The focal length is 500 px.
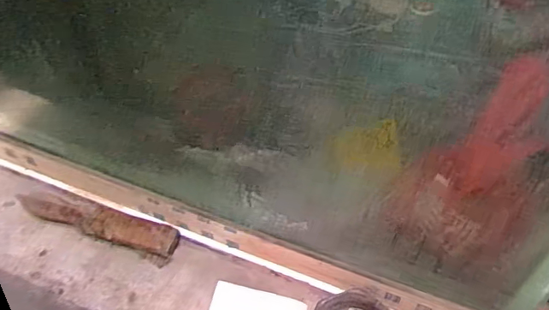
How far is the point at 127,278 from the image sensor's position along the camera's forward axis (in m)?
0.67

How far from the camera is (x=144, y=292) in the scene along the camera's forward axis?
65.4 centimetres

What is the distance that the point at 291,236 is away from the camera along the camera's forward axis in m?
0.61

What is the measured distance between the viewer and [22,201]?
2.395 feet

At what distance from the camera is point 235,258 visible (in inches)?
26.64

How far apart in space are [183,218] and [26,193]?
10.01 inches

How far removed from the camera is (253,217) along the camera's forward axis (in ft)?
2.00

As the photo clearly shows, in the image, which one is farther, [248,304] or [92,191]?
[92,191]

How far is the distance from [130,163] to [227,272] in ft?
0.64

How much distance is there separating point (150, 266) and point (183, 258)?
4.6 cm

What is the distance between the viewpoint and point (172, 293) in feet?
2.11

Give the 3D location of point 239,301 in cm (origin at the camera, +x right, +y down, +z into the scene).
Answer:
(-4.4, 18.2, 61.7)

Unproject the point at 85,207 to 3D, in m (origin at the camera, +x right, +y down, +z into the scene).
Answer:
(-0.268, 0.074, 0.703)

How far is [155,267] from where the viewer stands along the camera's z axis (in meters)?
0.68

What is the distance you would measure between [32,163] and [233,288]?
14.97 inches

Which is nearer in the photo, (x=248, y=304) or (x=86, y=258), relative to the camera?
(x=248, y=304)

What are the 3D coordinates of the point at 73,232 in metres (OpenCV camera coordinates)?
(-0.286, 0.110, 0.704)

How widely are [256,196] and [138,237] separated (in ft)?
0.67

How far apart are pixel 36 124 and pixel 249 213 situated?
1.361ft

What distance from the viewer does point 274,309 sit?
0.61 m
